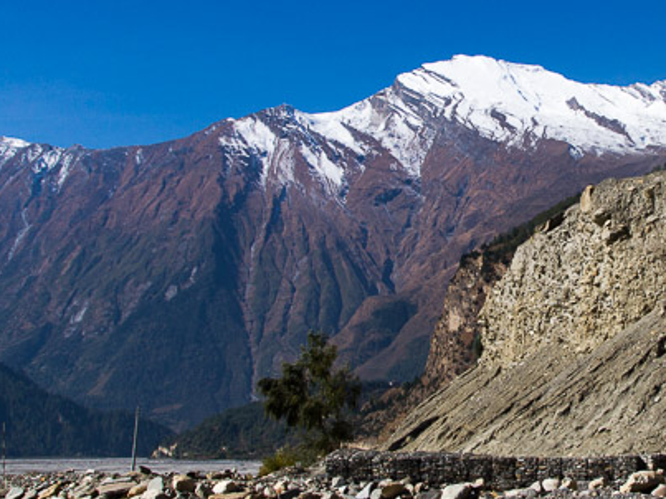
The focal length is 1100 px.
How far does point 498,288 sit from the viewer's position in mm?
44468

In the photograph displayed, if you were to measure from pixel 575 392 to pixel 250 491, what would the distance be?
12.7 m

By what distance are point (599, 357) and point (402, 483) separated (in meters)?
13.3

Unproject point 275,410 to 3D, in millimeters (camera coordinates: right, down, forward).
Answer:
(-2287, 6611, 46064)

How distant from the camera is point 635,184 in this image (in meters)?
36.3

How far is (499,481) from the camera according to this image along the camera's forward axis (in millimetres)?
22068

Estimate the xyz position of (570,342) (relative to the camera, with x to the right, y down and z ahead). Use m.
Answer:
(8.20, 3.24, 37.32)

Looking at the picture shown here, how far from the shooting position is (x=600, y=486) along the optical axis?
68.0 feet

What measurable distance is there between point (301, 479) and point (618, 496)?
732 centimetres

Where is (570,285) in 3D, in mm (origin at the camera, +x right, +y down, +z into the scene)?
(8445, 1274, 38421)

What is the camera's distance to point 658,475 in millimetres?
20759

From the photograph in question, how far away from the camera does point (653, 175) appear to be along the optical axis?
3643 cm

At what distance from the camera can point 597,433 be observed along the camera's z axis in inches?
1132

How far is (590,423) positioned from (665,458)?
7.44m

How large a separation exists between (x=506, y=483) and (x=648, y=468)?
9.50 ft

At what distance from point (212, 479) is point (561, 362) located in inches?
625

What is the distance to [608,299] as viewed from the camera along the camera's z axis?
3577 cm

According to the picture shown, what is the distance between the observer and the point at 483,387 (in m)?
41.6
